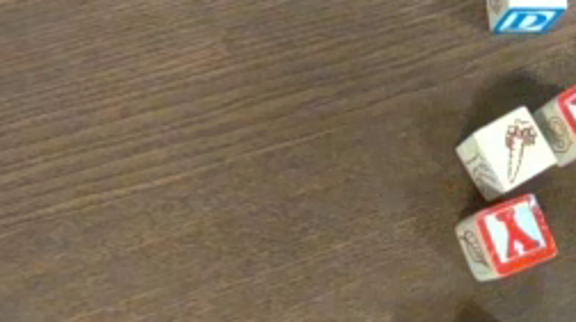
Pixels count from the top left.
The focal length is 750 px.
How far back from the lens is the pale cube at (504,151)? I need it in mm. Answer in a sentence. The range from the camera to the pale cube at (504,151) is 338 mm.
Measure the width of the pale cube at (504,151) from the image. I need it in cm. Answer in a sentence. The physical width of the pale cube at (504,151) comes out to 3.9 cm.
